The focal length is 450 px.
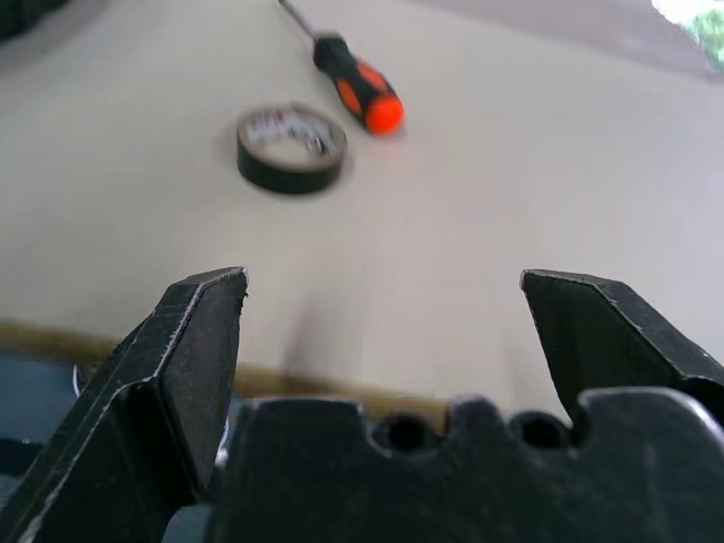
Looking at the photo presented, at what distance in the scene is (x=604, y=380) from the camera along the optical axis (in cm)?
7.2

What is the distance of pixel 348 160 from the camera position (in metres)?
0.22

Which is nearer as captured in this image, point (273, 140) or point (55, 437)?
point (55, 437)

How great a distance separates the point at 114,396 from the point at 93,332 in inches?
3.79

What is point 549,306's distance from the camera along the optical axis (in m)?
0.09

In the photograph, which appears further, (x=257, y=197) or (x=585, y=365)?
(x=257, y=197)

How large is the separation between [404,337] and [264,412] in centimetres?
11.2

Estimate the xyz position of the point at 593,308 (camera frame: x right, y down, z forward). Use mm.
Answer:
(40, 7, 76)

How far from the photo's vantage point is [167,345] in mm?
63

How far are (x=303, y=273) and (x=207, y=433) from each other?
104 mm

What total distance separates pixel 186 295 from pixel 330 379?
80 millimetres

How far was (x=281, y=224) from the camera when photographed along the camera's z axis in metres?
0.18

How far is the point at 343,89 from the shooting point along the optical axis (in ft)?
0.81

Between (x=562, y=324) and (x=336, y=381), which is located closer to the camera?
(x=562, y=324)

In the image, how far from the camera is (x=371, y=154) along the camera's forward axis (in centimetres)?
22.8

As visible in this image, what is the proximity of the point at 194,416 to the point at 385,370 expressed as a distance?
9.3 cm

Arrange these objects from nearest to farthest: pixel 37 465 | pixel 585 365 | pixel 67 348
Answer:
1. pixel 37 465
2. pixel 585 365
3. pixel 67 348

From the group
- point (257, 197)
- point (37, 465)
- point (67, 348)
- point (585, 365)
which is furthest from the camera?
point (257, 197)

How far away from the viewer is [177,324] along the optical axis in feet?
0.22

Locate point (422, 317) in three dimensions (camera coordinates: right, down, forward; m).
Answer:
(0.025, 0.018, 0.169)

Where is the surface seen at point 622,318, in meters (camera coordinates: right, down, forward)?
(0.041, 0.007, 0.068)

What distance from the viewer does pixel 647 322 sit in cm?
6.7

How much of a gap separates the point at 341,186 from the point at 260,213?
4.2 cm
